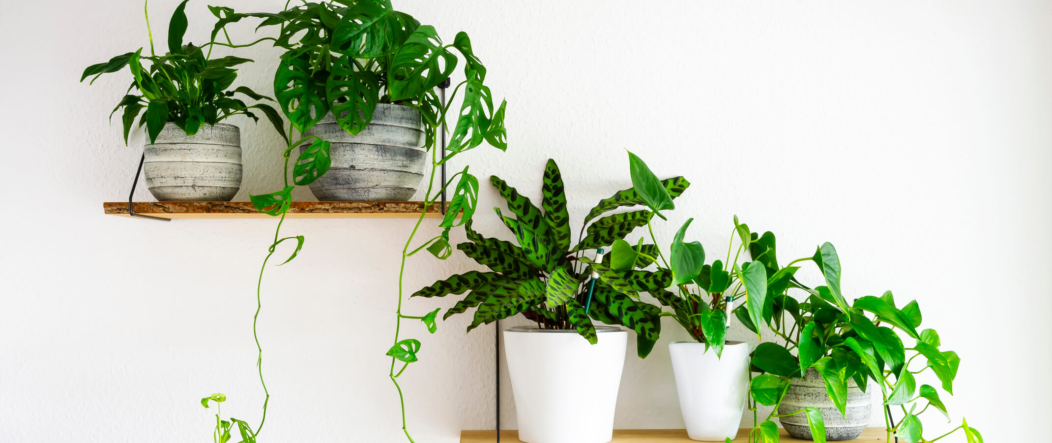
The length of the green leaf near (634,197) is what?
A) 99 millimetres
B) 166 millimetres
B
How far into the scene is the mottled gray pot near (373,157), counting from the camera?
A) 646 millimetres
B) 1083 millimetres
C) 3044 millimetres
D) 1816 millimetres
B
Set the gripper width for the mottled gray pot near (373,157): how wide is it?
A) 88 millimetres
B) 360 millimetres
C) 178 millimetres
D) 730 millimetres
C
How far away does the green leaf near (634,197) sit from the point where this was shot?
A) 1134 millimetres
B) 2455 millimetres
A
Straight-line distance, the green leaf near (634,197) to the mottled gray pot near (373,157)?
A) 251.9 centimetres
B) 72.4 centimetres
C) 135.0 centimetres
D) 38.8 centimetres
D
